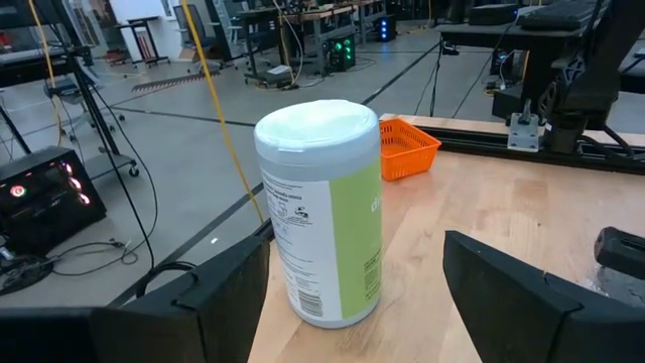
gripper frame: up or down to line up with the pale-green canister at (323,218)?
down
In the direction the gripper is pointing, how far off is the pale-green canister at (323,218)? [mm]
approximately 144mm
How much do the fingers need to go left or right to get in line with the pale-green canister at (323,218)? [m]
left: 0.012m
